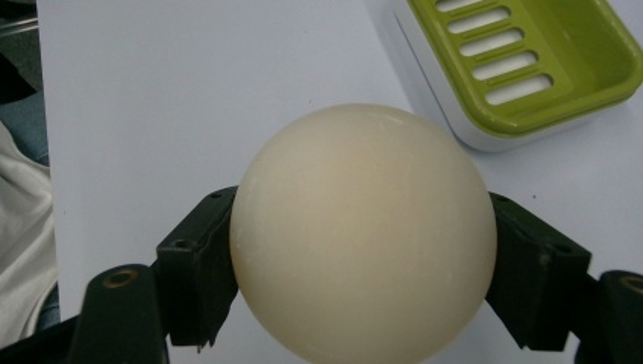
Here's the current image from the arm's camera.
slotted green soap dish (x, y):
(592, 58)
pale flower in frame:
Nope.
